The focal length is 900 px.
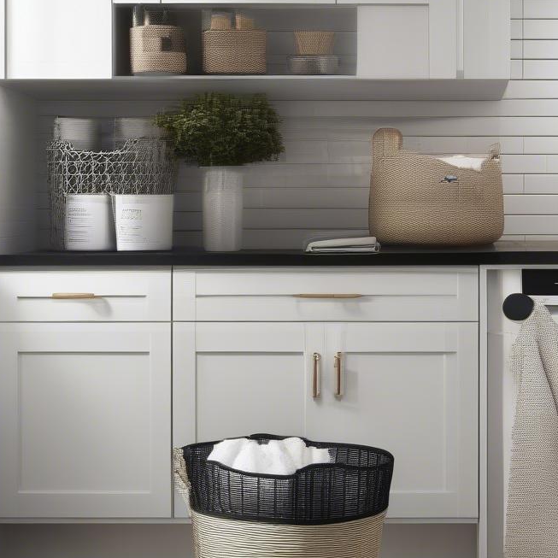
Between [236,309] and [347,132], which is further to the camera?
[347,132]

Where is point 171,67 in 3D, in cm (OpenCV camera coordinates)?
(-32, -64, 273)

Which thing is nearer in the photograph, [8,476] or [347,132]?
[8,476]

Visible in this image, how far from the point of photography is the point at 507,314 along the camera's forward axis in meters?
2.44

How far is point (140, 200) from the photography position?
2722 millimetres

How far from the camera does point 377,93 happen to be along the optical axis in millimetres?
2941

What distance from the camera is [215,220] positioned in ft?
9.09

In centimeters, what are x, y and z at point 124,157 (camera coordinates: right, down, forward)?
(-47, -37, 278)

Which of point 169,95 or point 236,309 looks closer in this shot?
point 236,309

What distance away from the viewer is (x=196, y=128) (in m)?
2.68

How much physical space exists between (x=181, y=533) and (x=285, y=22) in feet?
5.07

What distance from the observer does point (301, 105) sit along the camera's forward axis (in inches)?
121

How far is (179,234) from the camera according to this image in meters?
3.16

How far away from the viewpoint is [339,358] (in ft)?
8.27

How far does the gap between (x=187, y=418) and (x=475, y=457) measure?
813mm

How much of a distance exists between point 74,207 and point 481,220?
123cm

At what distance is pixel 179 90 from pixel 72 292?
76 centimetres

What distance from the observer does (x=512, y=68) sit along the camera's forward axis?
3.06 meters

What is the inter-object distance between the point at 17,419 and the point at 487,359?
4.34ft

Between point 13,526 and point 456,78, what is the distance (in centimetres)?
186

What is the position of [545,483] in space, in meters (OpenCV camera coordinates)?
(0.70, 0.53, 2.34)
